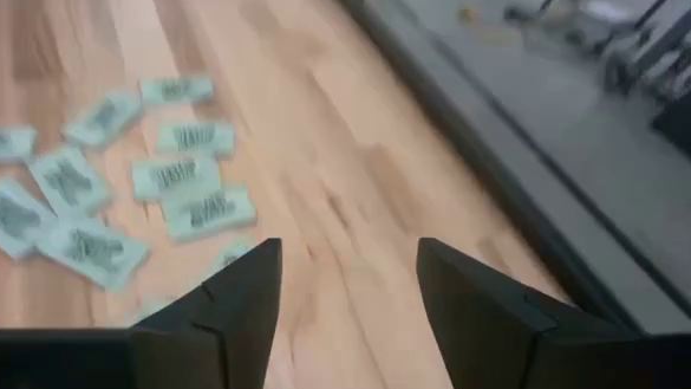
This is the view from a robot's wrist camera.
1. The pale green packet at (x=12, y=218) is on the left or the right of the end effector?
left
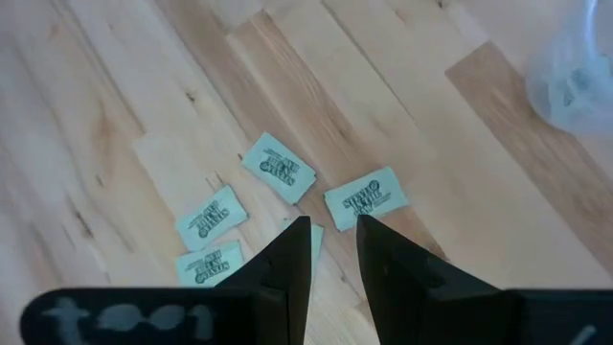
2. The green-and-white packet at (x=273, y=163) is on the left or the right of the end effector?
left
